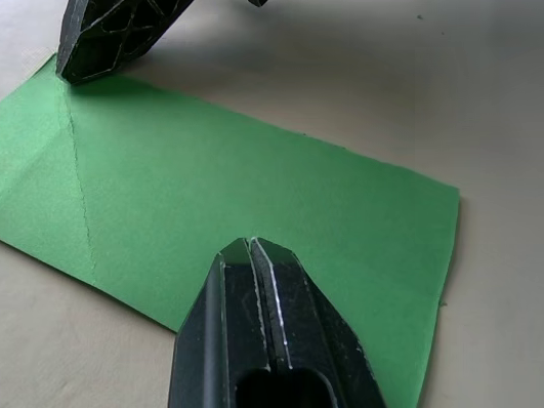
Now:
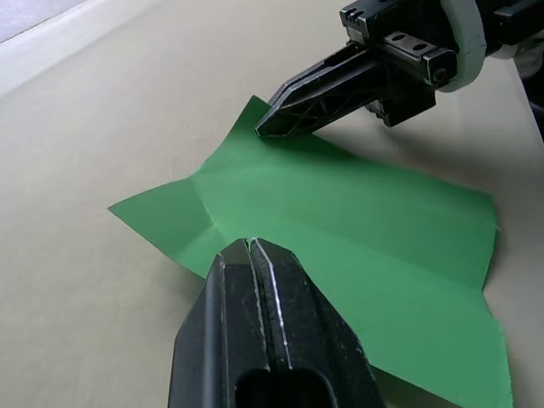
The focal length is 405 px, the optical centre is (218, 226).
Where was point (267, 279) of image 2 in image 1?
on the gripper
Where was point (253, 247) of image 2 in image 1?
on the gripper
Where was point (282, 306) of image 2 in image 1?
on the gripper
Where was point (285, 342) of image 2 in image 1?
on the gripper
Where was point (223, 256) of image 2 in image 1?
on the gripper
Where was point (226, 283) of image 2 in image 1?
on the gripper
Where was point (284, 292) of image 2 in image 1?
on the gripper
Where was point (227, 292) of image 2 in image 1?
on the gripper
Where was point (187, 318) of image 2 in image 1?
on the gripper
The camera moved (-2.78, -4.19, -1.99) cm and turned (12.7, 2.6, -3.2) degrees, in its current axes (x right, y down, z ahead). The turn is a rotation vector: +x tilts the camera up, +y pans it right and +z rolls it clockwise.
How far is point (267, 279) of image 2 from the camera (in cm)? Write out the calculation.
In image 1: it moves with the camera, so can't triangulate
Estimated depth ≈ 7.1 cm
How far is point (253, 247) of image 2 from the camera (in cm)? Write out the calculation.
In image 1: it moves with the camera, so can't triangulate
Estimated depth ≈ 8.3 cm
